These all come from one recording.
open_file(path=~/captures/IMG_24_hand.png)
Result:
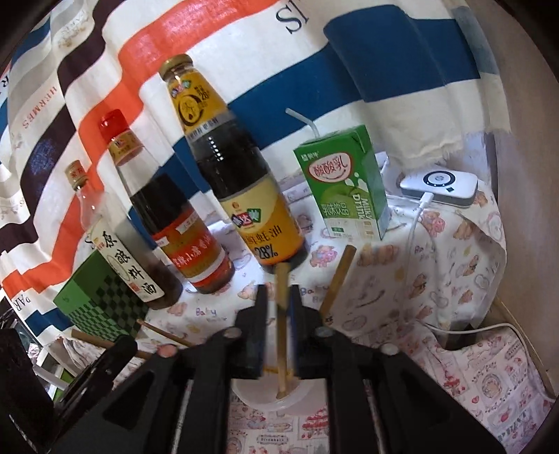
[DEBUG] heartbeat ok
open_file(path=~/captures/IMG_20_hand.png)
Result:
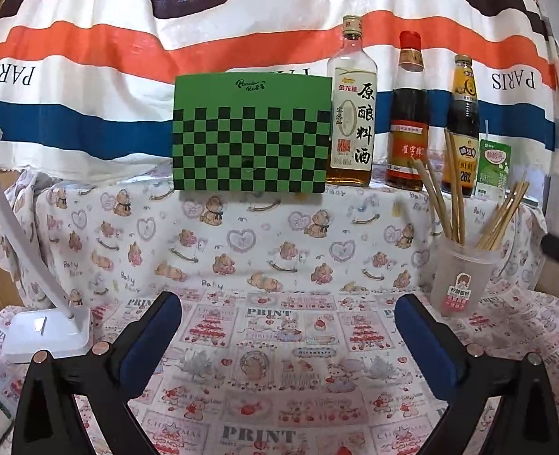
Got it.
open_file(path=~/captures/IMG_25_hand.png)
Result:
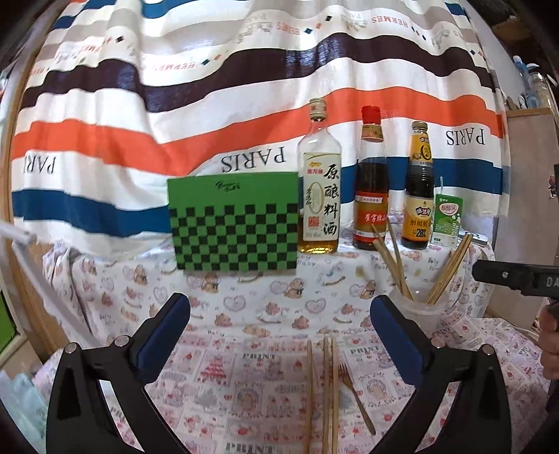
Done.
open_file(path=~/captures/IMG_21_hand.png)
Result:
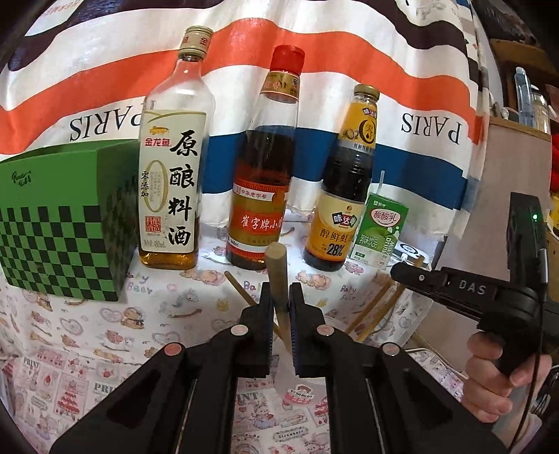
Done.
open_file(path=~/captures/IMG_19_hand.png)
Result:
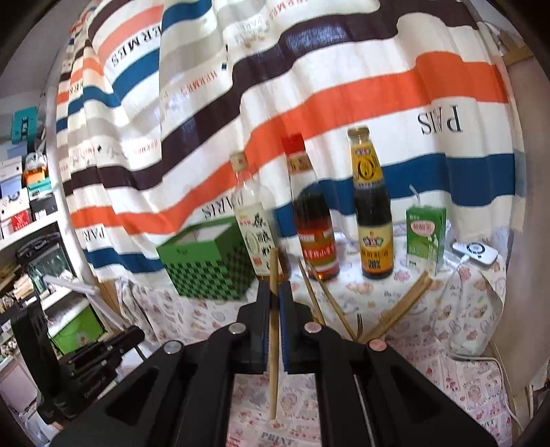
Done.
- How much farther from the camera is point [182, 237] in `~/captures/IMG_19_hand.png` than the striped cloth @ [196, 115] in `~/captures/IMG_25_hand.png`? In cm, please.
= 19.7
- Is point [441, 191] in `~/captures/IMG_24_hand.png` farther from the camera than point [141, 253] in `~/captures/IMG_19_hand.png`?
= No
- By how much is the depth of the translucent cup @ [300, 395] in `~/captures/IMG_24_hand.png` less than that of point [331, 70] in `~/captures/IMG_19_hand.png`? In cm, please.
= 8.3
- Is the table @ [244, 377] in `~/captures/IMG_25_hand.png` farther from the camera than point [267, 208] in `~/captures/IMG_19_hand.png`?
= No
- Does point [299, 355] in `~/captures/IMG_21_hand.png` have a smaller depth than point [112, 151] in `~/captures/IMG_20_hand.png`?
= Yes
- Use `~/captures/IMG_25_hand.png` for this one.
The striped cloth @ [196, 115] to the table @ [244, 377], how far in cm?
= 40.4
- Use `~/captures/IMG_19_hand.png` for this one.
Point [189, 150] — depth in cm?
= 36.9
